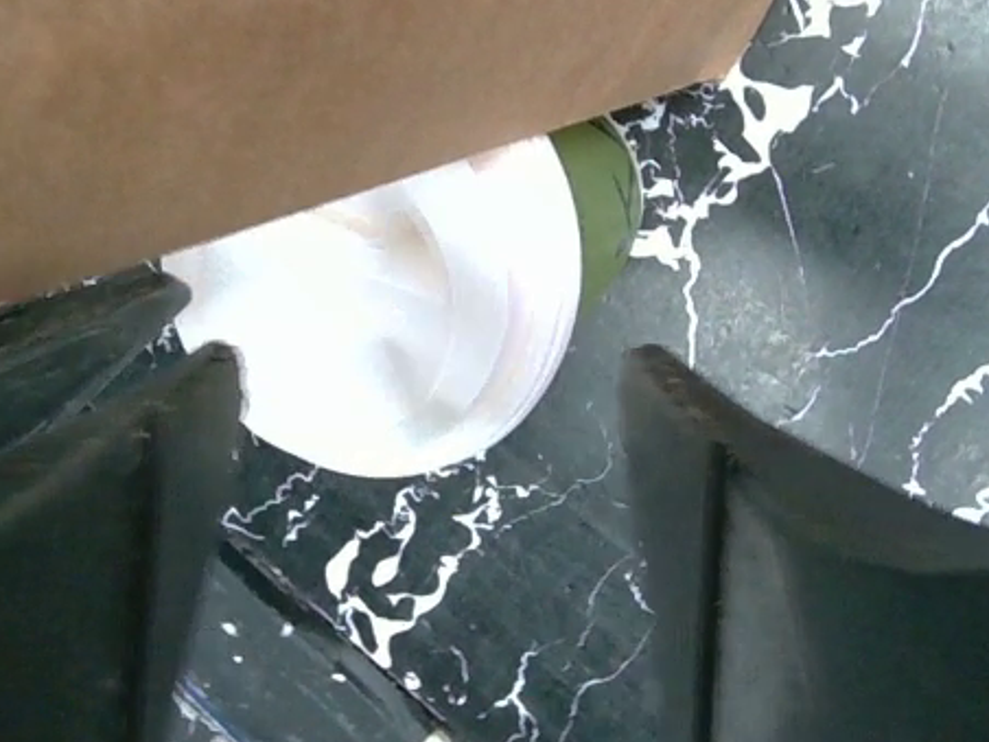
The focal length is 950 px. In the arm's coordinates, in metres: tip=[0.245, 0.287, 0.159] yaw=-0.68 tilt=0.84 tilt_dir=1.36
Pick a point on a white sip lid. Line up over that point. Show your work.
White sip lid: at (392, 300)
Where the gripper would land: (492, 329)
Offset right in the image: about -0.019 m
Offset up in the image: about 0.004 m
Image right, in the arm's axes = (cos(yaw), sin(yaw)) = (cos(-0.68), sin(-0.68)) = (0.778, -0.629)
Image up, in the arm's axes = (-sin(yaw), cos(yaw)) = (0.629, 0.778)
Move = offset right * image right + offset up * image up = -0.019 * (0.778, -0.629) + 0.004 * (0.629, 0.778) = (-0.012, 0.015) m
Target = tip + move = (0.245, 0.287) + (-0.012, 0.015) = (0.233, 0.302) m
Length of the move = sqrt((-0.012)^2 + 0.015^2) = 0.019 m
Lined up before moving (within 0.02 m)? 0.019 < 0.02, so yes
